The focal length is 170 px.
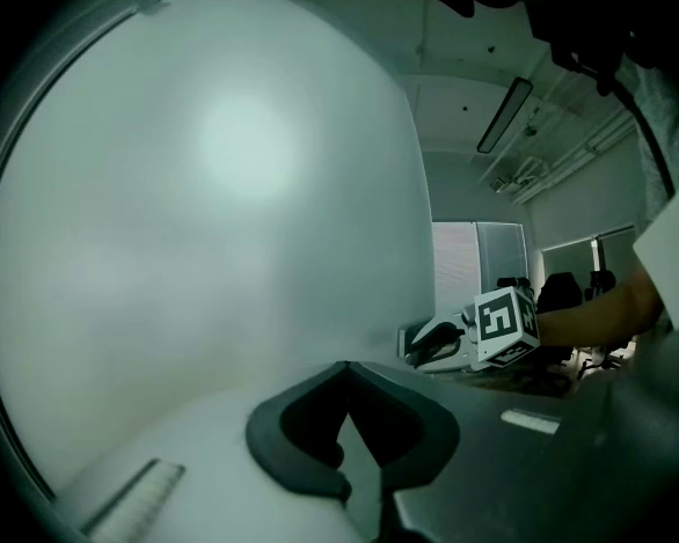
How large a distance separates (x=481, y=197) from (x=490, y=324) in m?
3.668

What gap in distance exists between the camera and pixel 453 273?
2.626m

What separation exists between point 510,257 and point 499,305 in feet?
11.377

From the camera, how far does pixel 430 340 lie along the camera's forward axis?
0.891ft

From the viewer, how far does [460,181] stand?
2.672 m

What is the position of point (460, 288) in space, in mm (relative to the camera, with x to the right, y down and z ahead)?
(2031, 278, 2559)

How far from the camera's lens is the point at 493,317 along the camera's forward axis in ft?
0.555

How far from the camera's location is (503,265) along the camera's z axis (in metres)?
2.293

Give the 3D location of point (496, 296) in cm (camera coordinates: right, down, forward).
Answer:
(20.0, 3.1, 17.5)

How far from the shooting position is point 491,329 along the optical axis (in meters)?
0.164

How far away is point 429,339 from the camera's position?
0.888 feet

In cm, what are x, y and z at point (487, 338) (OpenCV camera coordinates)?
(18.1, 8.1, 16.5)

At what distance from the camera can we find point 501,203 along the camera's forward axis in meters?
2.406

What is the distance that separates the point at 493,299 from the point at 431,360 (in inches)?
5.43

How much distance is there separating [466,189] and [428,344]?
11.858 feet

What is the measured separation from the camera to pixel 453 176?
2.716 metres
